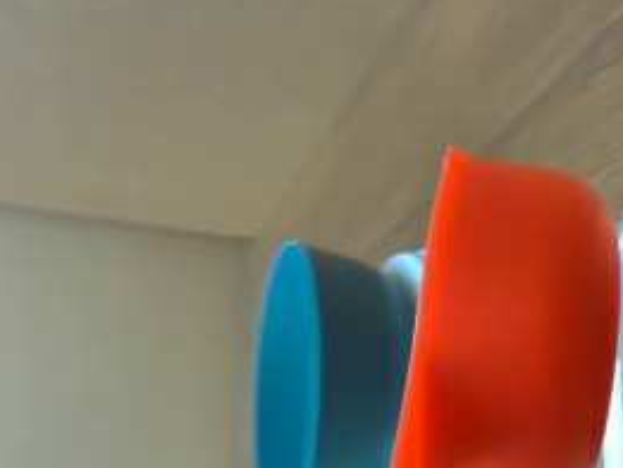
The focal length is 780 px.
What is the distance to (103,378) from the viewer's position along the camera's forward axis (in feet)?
3.804

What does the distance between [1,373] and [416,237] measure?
790mm

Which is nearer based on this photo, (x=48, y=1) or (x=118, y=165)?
(x=48, y=1)

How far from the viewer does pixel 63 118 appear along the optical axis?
830 millimetres

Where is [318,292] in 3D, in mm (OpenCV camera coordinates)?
(5, 29, 385)

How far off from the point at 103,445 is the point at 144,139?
0.501 meters

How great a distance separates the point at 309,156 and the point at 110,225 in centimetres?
42.9

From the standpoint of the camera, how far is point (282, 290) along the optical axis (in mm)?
498

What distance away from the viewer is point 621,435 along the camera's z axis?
18.7cm

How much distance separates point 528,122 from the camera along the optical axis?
0.403 metres

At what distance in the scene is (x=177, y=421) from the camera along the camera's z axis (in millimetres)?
1177

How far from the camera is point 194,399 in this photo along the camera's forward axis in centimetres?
119.0

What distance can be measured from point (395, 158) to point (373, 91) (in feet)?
0.315

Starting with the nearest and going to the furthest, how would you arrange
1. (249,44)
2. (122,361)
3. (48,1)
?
(48,1) → (249,44) → (122,361)

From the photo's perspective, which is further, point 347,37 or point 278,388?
point 347,37

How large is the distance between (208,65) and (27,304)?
589 mm

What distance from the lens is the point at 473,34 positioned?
48.7 cm

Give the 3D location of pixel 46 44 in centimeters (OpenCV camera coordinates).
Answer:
(-21.8, -15.6, 69.5)

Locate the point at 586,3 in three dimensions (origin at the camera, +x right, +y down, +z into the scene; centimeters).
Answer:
(13.1, -10.9, 36.4)

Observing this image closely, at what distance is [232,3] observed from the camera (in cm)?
62.3

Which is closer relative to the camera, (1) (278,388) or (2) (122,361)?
(1) (278,388)

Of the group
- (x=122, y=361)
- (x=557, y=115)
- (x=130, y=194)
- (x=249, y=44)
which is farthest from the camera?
(x=122, y=361)

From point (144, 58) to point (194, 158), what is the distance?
22.4 centimetres
